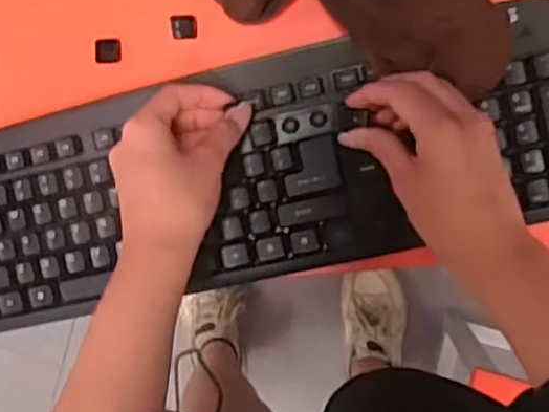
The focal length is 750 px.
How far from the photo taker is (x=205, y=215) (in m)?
0.414

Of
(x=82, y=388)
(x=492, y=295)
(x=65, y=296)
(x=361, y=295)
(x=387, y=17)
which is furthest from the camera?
(x=361, y=295)

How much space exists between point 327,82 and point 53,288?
23.8 cm

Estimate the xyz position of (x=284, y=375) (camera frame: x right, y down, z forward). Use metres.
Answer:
(0.017, 0.298, 1.324)

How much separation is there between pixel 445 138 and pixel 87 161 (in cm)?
24.5

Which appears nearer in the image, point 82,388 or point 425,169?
point 82,388

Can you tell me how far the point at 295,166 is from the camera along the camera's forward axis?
498mm

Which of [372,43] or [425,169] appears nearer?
[425,169]

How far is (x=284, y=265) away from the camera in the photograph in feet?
1.671

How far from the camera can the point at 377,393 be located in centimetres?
62.1

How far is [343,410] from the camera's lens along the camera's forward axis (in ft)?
2.042

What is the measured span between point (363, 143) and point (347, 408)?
0.841 feet

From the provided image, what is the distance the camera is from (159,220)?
39.4 centimetres

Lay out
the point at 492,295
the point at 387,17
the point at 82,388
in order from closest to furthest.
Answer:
1. the point at 82,388
2. the point at 492,295
3. the point at 387,17

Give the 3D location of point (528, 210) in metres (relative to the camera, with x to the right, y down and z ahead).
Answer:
(0.161, 0.003, 0.488)

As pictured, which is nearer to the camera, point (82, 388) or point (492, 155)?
point (82, 388)

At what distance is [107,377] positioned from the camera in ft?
1.147

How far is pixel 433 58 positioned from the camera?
17.82 inches

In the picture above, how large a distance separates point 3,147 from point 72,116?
0.180 ft

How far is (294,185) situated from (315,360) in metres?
0.841

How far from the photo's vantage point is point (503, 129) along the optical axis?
48.1cm

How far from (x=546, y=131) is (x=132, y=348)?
289mm

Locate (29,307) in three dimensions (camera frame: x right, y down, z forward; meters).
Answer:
(-0.175, 0.073, 0.529)
